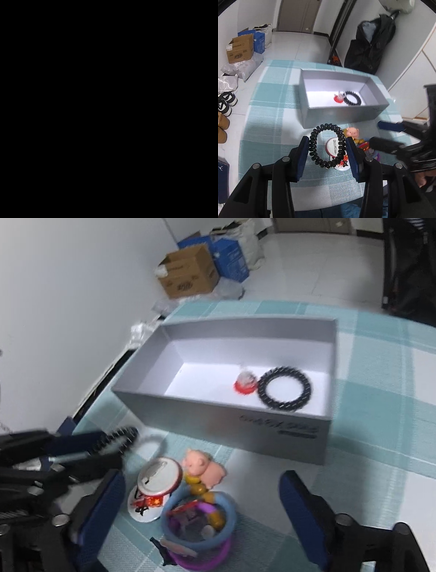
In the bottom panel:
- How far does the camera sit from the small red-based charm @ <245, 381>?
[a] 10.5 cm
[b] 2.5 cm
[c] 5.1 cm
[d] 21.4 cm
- d
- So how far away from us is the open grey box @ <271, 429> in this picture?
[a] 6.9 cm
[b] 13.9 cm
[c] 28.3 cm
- b
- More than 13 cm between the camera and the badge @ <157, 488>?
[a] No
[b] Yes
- b
